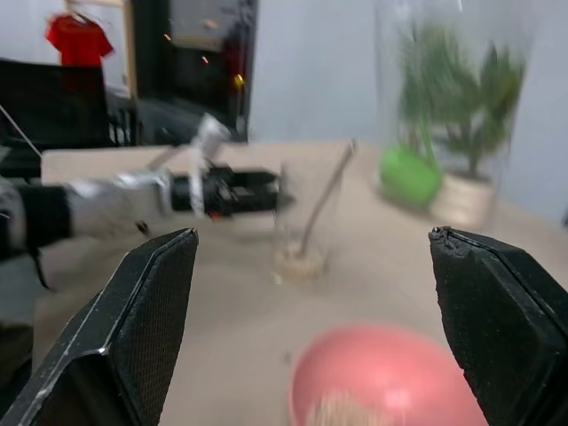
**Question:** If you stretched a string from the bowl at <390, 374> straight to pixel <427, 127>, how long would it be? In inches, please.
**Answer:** Measured point to point, the bowl at <390, 374> and pixel <427, 127> are 14.4 inches apart.

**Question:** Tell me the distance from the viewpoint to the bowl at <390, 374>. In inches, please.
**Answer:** The bowl at <390, 374> lies at roughly 10.0 inches from the camera.

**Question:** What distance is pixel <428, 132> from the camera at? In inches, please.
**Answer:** Measured from the camera, pixel <428, 132> is 19.6 inches away.

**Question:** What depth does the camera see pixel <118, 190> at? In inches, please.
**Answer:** Seen from the camera, pixel <118, 190> lies at a depth of 14.3 inches.

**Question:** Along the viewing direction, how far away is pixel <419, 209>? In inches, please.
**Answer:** The distance from the camera to pixel <419, 209> comes out to 21.6 inches.

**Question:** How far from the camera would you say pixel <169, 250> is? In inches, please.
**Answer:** From the viewpoint of this photo, pixel <169, 250> is 3.2 inches away.

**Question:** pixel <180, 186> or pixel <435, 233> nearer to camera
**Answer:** Comparing how far pixel <180, 186> and pixel <435, 233> are from the camera, the nearer is pixel <435, 233>.

